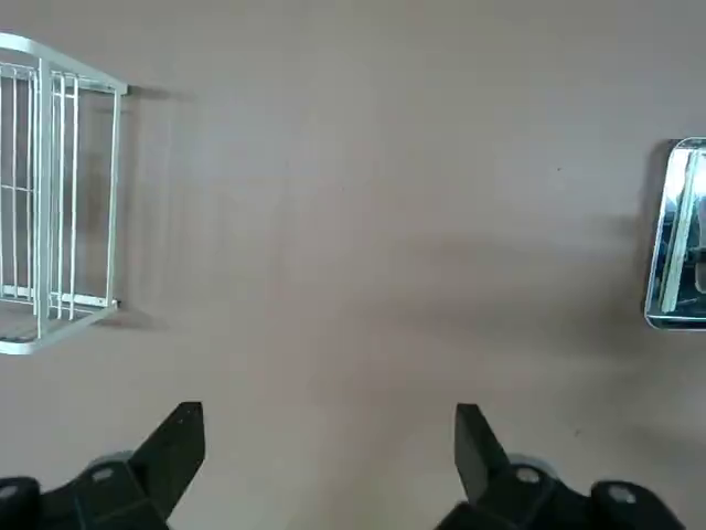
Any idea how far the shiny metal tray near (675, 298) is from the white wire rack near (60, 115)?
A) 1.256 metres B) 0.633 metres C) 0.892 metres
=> C)
